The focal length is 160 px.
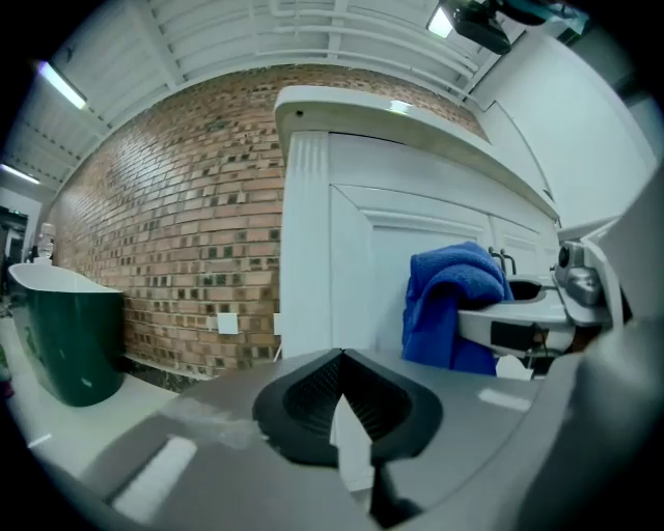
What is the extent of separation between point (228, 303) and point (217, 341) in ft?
0.589

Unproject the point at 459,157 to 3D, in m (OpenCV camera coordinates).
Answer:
(0.216, -0.201, 0.200)

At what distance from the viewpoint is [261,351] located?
55.4 cm

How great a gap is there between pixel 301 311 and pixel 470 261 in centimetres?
15.4

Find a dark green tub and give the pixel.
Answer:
[67, 332]

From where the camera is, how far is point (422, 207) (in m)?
0.187

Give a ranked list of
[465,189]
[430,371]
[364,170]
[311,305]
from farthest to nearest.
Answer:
1. [465,189]
2. [364,170]
3. [311,305]
4. [430,371]

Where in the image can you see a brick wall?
[175, 227]

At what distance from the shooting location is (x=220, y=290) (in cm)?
55.5

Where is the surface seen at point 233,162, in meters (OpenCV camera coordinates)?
(-0.519, -0.541, 0.609)

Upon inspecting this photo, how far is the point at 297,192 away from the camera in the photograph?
0.163m

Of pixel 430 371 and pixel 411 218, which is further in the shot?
pixel 411 218

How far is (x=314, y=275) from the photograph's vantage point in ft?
0.516

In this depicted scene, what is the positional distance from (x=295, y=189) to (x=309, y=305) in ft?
0.426

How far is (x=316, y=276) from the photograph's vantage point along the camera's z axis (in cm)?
15.8

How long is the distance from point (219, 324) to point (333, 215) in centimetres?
67.1

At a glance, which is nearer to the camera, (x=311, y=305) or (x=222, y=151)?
(x=311, y=305)

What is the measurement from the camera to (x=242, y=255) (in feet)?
1.909

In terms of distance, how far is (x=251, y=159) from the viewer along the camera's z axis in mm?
622
